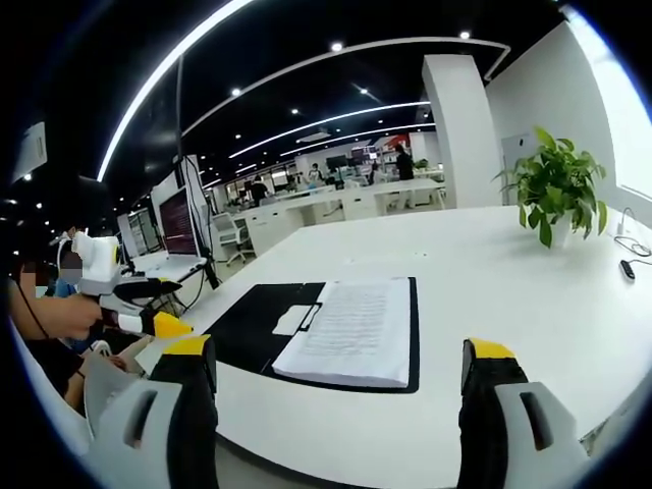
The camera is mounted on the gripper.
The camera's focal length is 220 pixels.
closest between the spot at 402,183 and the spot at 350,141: the spot at 402,183
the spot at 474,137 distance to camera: 2.03 metres
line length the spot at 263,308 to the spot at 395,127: 6.29 metres
